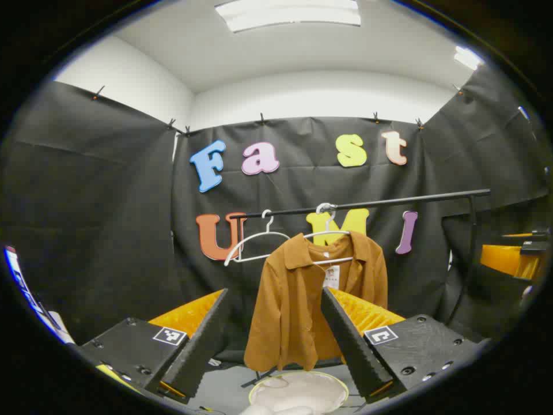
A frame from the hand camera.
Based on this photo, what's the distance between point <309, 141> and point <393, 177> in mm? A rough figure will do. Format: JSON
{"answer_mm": 555}

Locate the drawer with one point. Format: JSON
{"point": null}

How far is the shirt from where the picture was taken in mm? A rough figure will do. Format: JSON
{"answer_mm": 458}

